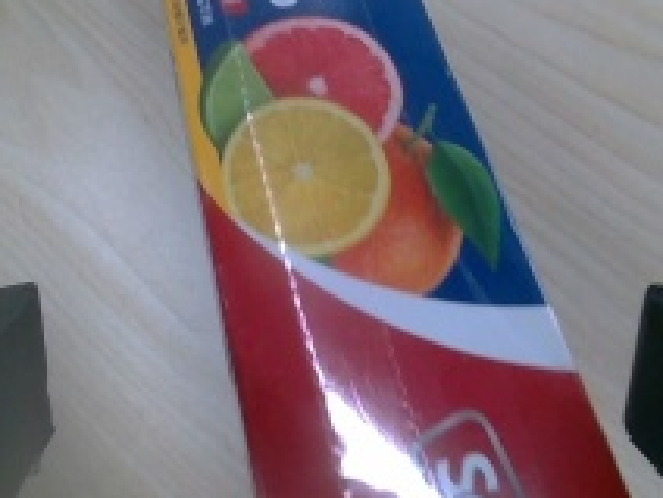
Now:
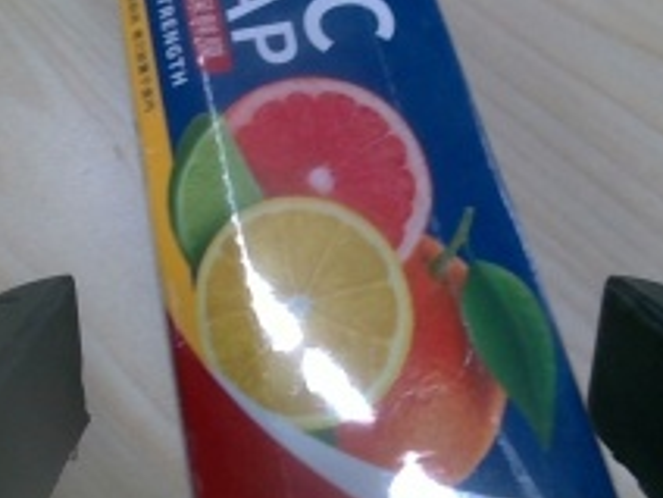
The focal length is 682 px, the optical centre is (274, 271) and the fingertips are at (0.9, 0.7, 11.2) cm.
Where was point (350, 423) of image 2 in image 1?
[343, 253]
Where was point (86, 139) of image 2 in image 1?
[118, 109]
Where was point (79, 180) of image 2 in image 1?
[110, 140]
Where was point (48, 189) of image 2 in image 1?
[83, 146]
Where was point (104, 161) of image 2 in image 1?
[133, 126]
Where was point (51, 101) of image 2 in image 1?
[88, 80]
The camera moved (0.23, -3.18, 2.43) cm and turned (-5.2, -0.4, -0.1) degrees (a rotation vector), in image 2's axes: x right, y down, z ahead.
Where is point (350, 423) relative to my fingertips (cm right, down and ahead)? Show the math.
Same point in image 1: (343, 253)
Lens distortion: small
Without the rotation = (343, 253) rotated by (5.2, 0.4, 0.1) degrees = (348, 191)
Shift in y = 191 − 423 = -232 px
Pixels from centre = 191 − 271 = -80 px
Depth = (focal length × move down − pixels from centre × move ahead) ÷ shift = (682 × (-3.18) − (-80) × 2.43) ÷ (-232) = (-2168.76 − (-194.4)) ÷ (-232) = -1974.36 ÷ (-232) = 8.5 cm
Right of the camera = (x − centre x) × depth ÷ focal length = (350 − 274) × 8.5 ÷ 682 = 0.9 cm
Down from the camera = (y − centre y) × depth ÷ focal length = (423 − 271) × 8.5 ÷ 682 = 1.9 cm
From the fingertips = (right, down, depth) − fingertips = (0.9, 1.9, 8.5) − (0.9, 0.7, 11.2) = (0.0, 1.2, -2.7) cm
Would the fingertips close on that exact spot? maybe
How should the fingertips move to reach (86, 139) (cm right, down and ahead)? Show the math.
Same point in image 1: (118, 109)
Lens distortion: small
Without the rotation = (118, 109) rotated by (5.2, 0.4, 0.1) degrees = (119, 42)
Shift in y = 42 − 139 = -97 px
Pixels from centre = 42 − 271 = -229 px
Depth = (focal length × move down − pixels from centre × move ahead) ÷ shift = (682 × (-3.18) − (-229) × 2.43) ÷ (-97) = (-2168.76 − (-556.47)) ÷ (-97) = -1612.29 ÷ (-97) = 16.6 cm
Right of the camera = (x − centre x) × depth ÷ focal length = (86 − 274) × 16.6 ÷ 682 = -4.6 cm
Down from the camera = (y − centre y) × depth ÷ focal length = (139 − 271) × 16.6 ÷ 682 = -3.2 cm
From the fingertips = (right, down, depth) − fingertips = (-4.6, -3.2, 16.6) − (0.9, 0.7, 11.2) = (-5.5, -3.9, 5.4) cm
Would the fingertips close on that exact spot? no
